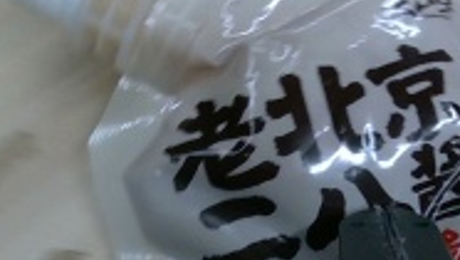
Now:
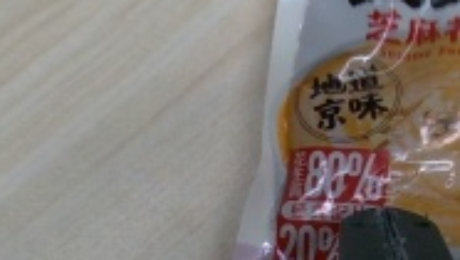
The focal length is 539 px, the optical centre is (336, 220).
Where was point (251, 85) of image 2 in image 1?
out of view
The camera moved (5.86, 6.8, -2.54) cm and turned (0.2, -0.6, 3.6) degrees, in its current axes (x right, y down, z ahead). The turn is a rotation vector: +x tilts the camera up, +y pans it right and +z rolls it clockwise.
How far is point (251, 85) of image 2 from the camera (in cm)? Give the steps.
Same point in image 1: out of view, so can't triangulate
Estimated depth ~ 13.5 cm
